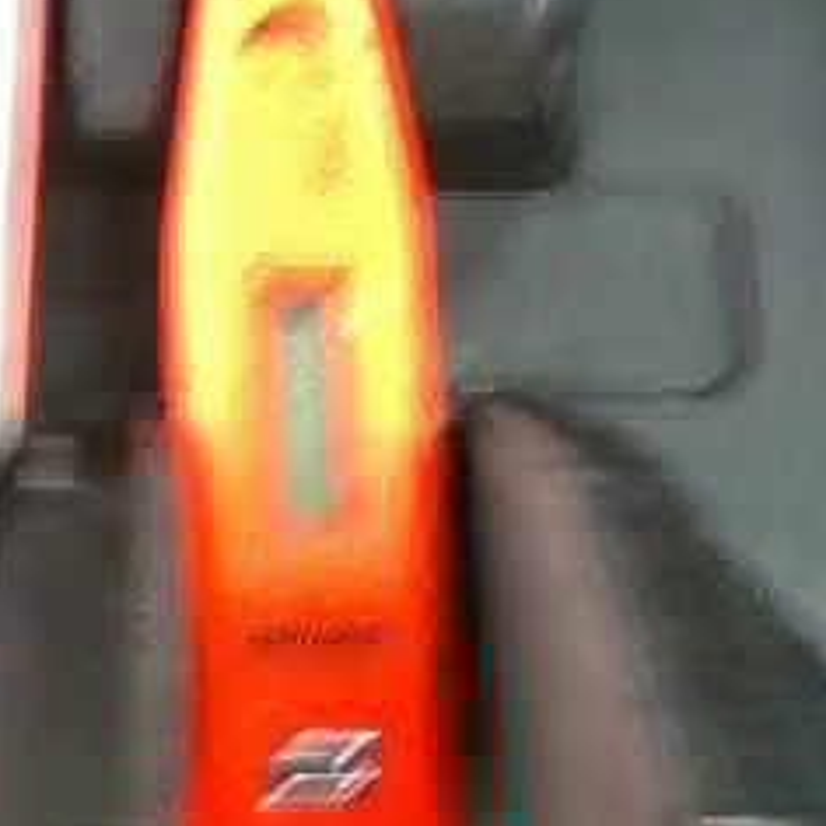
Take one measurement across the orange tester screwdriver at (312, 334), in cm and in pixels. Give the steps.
Real size ≈ 2.1 cm
Endpoints: (164, 343), (437, 328)
Size in pixels = √((437 - 164)² + (343 - 328)²) = 273 px
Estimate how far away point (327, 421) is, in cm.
10.0
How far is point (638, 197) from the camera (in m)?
0.11
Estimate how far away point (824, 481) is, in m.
0.11
